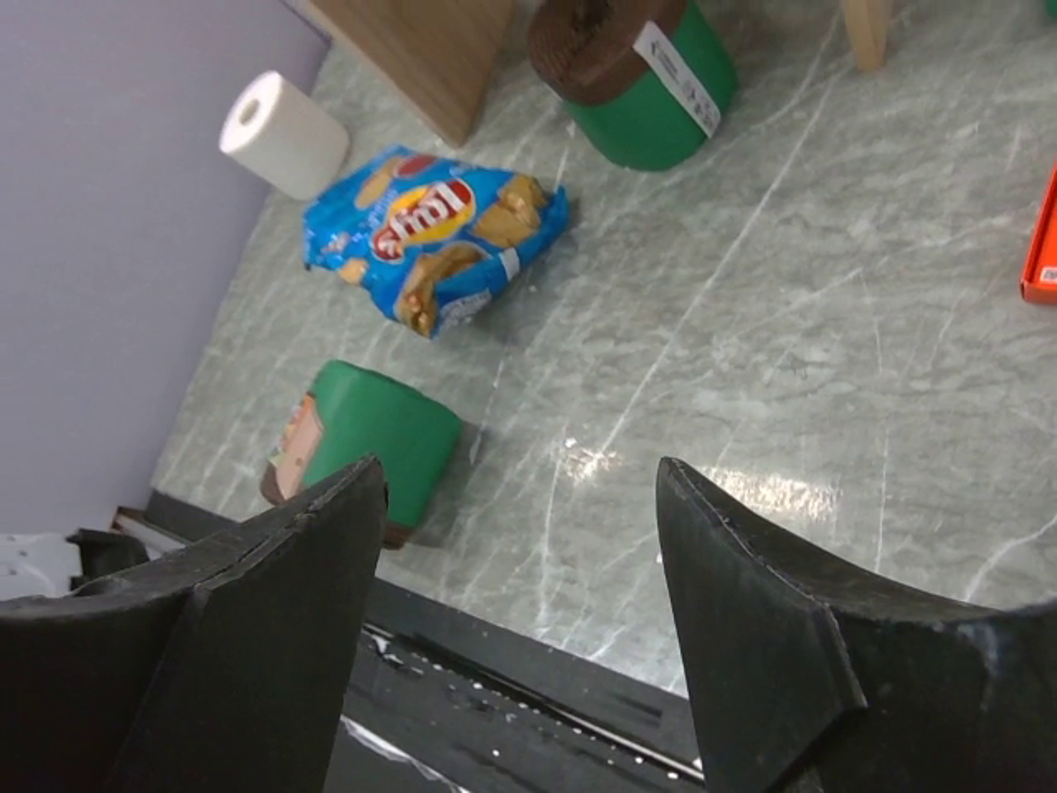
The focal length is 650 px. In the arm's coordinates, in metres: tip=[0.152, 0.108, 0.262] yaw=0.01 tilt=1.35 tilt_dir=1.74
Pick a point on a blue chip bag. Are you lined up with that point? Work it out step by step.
Blue chip bag: at (431, 232)
Where the gripper would land, going straight down: (810, 595)
Gap right in the image ≈ -0.237 m
Gap up in the image ≈ 0.297 m
Image right, in the arm's axes = (cos(yaw), sin(yaw)) = (cos(0.01), sin(0.01)) = (1.000, 0.010)
Image up, in the arm's axes = (-sin(yaw), cos(yaw)) = (-0.010, 1.000)
Move = gap right · image right + gap up · image up = -0.237 · (1.000, 0.010) + 0.297 · (-0.010, 1.000) = (-0.240, 0.295) m
Target = tip + move = (0.152, 0.108) + (-0.240, 0.295) = (-0.088, 0.403) m
Distance to move = √((-0.240)² + 0.295²) = 0.380 m
Lined up (within 0.02 m)? 0.380 ≥ 0.02, so no
